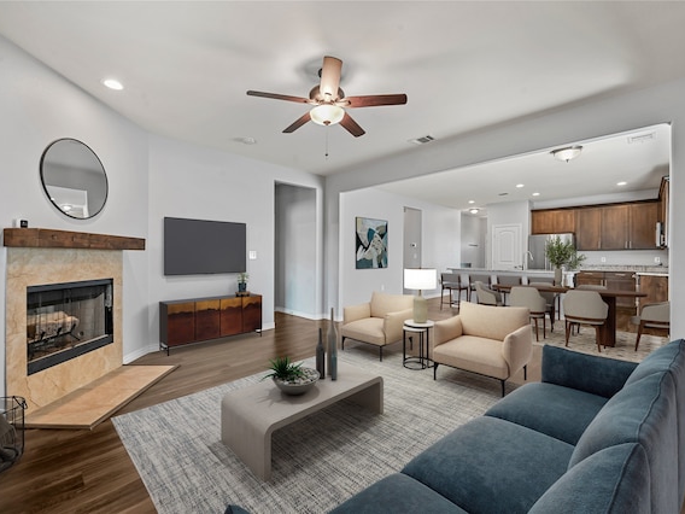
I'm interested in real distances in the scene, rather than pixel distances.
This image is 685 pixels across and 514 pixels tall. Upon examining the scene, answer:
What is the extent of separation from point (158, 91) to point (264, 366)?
10.2 feet

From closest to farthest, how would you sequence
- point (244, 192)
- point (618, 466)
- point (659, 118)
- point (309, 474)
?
point (618, 466), point (309, 474), point (659, 118), point (244, 192)

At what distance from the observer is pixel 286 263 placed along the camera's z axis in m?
7.14

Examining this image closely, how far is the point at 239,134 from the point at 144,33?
196 centimetres

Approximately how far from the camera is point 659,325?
162 inches

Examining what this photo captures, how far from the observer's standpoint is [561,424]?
5.59 feet

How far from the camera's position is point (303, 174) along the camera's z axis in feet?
20.4

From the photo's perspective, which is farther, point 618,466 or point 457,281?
point 457,281

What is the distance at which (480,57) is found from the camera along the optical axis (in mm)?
2704

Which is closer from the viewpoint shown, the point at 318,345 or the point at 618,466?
the point at 618,466

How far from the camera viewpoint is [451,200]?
359 inches

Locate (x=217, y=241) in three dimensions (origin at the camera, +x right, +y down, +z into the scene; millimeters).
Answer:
(-1917, -232, 4972)

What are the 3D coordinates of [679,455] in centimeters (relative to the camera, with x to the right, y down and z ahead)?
(130, 77, 132)

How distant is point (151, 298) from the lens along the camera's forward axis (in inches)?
170

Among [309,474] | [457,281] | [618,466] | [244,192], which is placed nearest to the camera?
[618,466]

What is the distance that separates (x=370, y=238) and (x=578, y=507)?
261 inches

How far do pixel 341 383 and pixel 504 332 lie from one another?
190 cm

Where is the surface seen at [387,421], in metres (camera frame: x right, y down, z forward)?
(0.35, 1.28, 2.58)

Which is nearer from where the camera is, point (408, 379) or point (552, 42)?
point (552, 42)

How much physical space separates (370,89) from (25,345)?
3.70m

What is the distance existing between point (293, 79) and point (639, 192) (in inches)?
334

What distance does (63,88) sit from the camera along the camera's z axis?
297 centimetres

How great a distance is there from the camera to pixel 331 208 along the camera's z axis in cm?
648
